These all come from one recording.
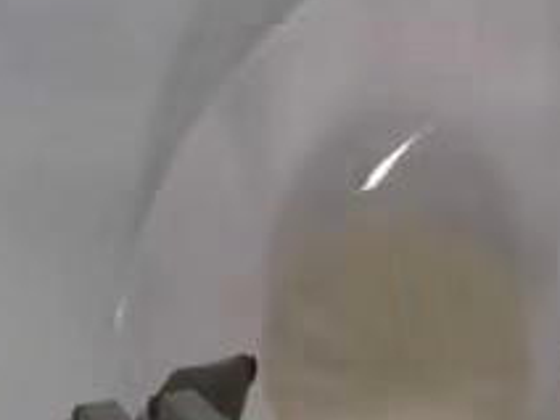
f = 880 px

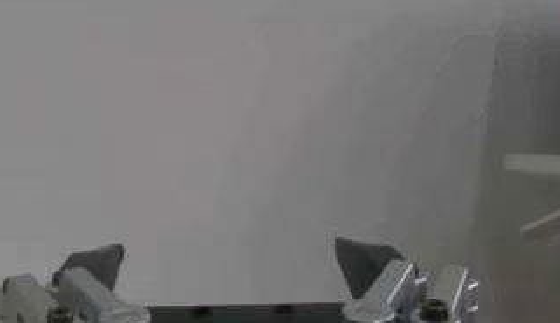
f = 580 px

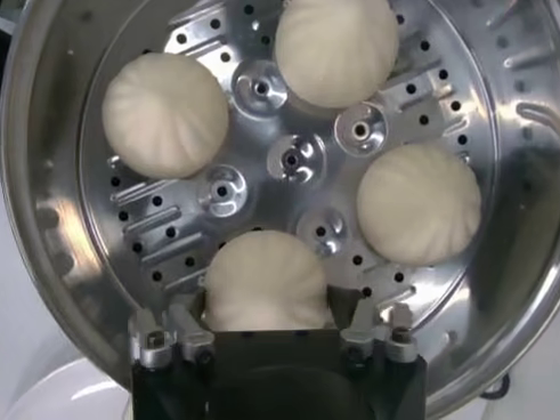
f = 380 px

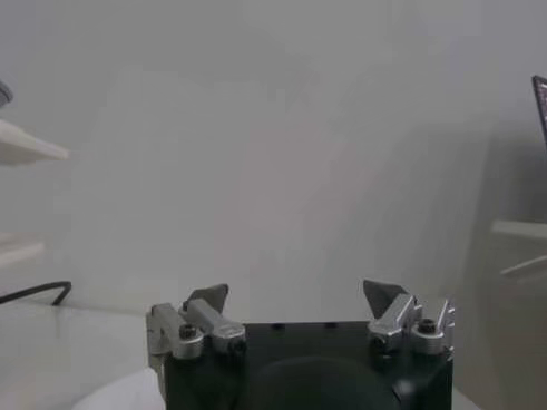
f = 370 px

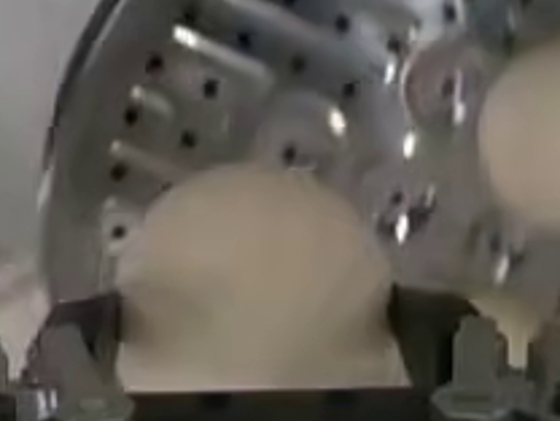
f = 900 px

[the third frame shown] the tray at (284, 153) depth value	23.3 centimetres
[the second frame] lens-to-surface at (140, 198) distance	58.3 centimetres
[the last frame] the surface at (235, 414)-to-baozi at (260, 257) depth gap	7.1 centimetres
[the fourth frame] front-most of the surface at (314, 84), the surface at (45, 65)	The surface at (45, 65)
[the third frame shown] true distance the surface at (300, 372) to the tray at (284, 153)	13.9 centimetres
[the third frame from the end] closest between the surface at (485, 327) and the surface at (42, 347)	The surface at (485, 327)
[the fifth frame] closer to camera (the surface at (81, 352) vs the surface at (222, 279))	The surface at (81, 352)
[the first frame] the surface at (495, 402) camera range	26.7 centimetres
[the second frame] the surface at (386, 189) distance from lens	68.8 centimetres
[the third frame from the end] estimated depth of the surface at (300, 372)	12.5 centimetres
